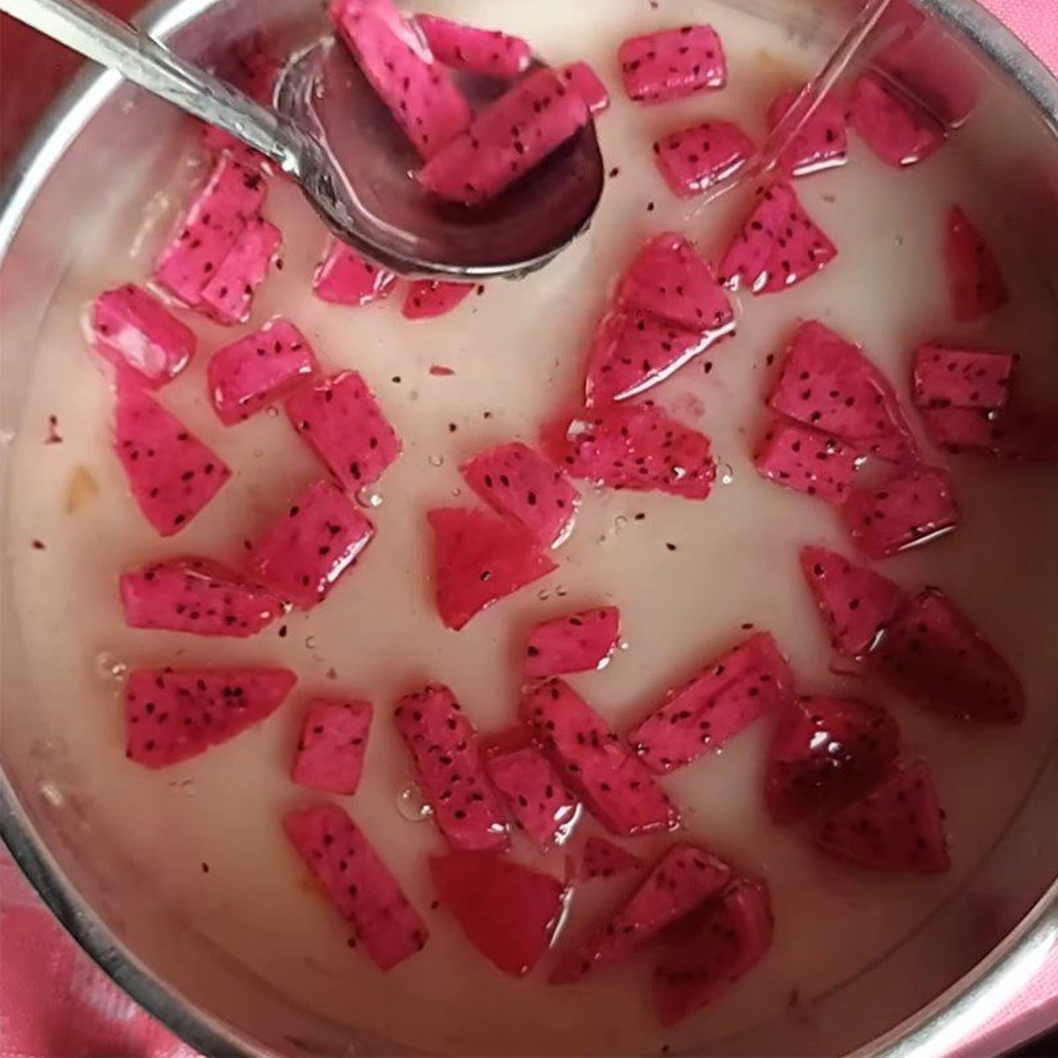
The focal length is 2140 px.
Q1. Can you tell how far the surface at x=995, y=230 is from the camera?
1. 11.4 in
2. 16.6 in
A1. 2

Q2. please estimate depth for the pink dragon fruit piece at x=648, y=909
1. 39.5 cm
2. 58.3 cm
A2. 1

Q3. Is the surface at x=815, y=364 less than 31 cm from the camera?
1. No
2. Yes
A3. 1

